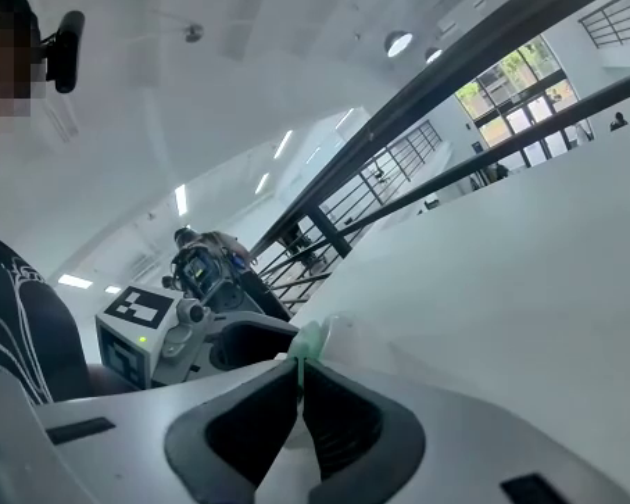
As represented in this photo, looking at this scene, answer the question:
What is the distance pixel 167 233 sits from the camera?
4.01 metres

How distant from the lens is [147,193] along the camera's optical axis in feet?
5.98

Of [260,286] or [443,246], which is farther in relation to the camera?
[260,286]

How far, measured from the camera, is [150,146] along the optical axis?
1798mm

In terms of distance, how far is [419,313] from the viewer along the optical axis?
21.9cm

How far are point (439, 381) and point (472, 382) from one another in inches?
1.06

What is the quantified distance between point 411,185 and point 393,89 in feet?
10.04

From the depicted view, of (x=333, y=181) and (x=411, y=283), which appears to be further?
(x=333, y=181)

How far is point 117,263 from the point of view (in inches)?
136.82

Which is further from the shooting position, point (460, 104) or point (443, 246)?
point (460, 104)

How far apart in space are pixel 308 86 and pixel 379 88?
7.648 feet

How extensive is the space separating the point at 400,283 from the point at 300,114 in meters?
3.54

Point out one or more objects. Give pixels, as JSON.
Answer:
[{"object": "soap", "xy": [305, 339]}]

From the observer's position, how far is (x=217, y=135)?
2.27 meters

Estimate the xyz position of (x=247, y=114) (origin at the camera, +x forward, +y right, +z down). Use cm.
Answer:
(249.4, -89.1, -187.2)

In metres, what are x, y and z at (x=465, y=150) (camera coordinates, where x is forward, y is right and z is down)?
(5.139, 4.406, -2.979)

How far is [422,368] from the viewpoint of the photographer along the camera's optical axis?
16.0 cm

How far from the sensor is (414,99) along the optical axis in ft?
1.16
